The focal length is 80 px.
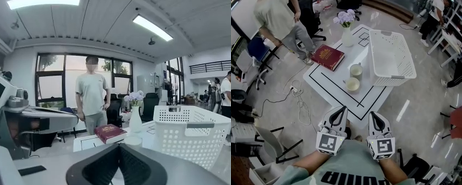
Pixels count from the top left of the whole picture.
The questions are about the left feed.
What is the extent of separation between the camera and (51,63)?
234.4 centimetres

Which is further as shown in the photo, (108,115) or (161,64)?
(161,64)

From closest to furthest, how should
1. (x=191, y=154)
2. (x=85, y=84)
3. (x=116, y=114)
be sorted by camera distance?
(x=191, y=154) < (x=85, y=84) < (x=116, y=114)

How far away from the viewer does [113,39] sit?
99.90 inches

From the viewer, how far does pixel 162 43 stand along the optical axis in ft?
8.299

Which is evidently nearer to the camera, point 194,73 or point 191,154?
point 191,154

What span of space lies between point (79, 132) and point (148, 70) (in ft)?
12.204

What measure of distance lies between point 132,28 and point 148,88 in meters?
2.032

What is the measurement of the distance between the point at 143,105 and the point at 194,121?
262.8cm

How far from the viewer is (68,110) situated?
215.0 cm

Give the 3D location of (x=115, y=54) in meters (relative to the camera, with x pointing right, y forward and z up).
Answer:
(-0.012, 3.084, 1.451)

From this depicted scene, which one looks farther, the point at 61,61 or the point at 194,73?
the point at 194,73

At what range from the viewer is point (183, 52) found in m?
2.519

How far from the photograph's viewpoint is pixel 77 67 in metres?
2.697

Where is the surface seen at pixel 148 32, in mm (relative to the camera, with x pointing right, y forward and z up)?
(918, 2125, 1786)

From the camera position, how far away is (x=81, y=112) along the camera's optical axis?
48.79 inches

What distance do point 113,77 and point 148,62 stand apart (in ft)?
6.410

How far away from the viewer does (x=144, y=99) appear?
2557 millimetres

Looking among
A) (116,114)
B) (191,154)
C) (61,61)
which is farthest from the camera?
(61,61)

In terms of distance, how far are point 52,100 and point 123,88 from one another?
8.647ft

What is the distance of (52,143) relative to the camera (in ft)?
5.085

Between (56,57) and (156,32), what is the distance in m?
2.938

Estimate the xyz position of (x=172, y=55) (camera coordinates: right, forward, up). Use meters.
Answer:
(2.365, 2.969, 1.603)
